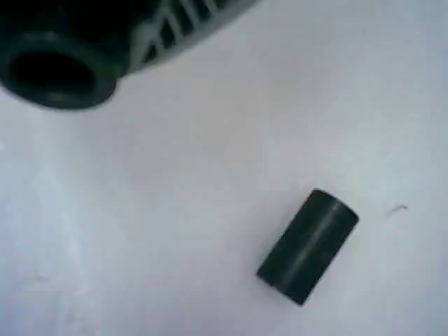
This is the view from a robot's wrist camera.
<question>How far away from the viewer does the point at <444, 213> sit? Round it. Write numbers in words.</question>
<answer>Seven inches</answer>
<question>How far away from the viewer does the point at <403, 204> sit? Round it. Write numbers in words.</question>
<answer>Seven inches</answer>
